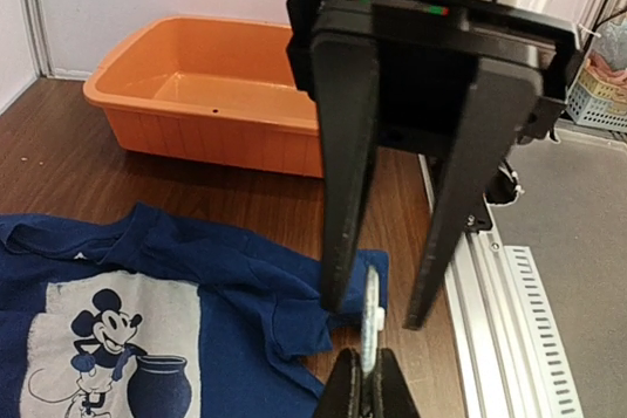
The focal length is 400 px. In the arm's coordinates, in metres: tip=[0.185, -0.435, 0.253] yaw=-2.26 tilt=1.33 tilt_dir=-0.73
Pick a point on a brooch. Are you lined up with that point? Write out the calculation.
Brooch: pixel (372, 319)
Where the gripper would land if it went straight down: (366, 365)
Error right in the picture ≈ 0.000 m
Error up in the picture ≈ 0.008 m
Picture right, in the arm's axes = (cos(yaw), sin(yaw)) = (cos(-2.26), sin(-2.26)) = (-0.636, -0.772)
Picture up, in the arm's axes = (-sin(yaw), cos(yaw)) = (0.772, -0.636)
Move = error right · picture right + error up · picture up = 0.000 · (-0.636, -0.772) + 0.008 · (0.772, -0.636) = (0.006, -0.005) m
Goal = tip + move = (0.185, -0.435) + (0.006, -0.005) = (0.191, -0.440) m
Distance to move = √(0.006² + (-0.005)²) = 0.008 m
Lined up (within 0.02 m)? 0.008 < 0.02, so yes
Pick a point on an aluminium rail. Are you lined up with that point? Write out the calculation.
Aluminium rail: pixel (492, 314)
Where the gripper would land if it went straight down: (366, 365)
Error right in the picture ≈ 0.180 m
Error up in the picture ≈ 0.164 m
Picture right, in the arm's axes = (cos(yaw), sin(yaw)) = (cos(-2.26), sin(-2.26)) = (-0.636, -0.772)
Picture up, in the arm's axes = (-sin(yaw), cos(yaw)) = (0.772, -0.636)
Move = error right · picture right + error up · picture up = 0.180 · (-0.636, -0.772) + 0.164 · (0.772, -0.636) = (0.012, -0.243) m
Goal = tip + move = (0.185, -0.435) + (0.012, -0.243) = (0.197, -0.678) m
Distance to move = √(0.012² + (-0.243)²) = 0.243 m
Lined up (within 0.02 m)? 0.243 ≥ 0.02, so no
